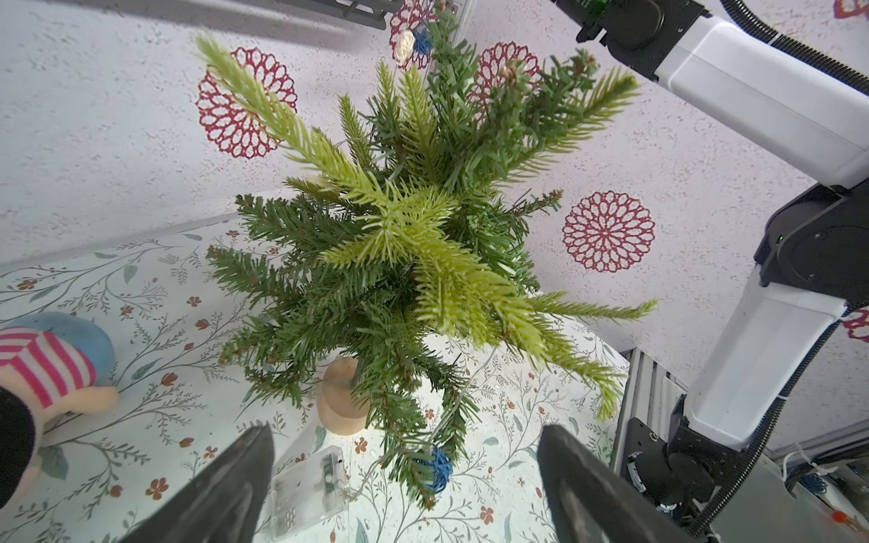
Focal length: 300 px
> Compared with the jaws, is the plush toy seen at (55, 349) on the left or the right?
left
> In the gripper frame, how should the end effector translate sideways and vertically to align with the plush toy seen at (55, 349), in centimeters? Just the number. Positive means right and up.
[-32.3, -9.7]
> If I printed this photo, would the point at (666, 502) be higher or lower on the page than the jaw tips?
lower
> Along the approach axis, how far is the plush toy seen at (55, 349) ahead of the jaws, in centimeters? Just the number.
15.1
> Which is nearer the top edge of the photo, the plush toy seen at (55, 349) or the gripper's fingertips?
the plush toy seen at (55, 349)
